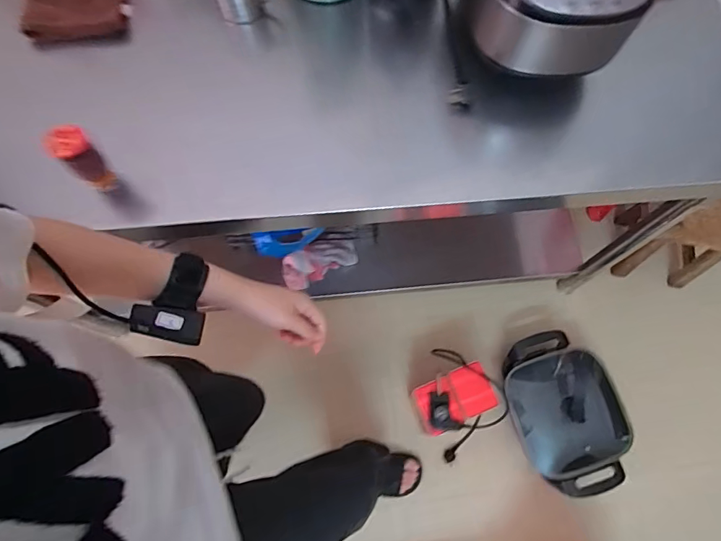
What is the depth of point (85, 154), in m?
0.56
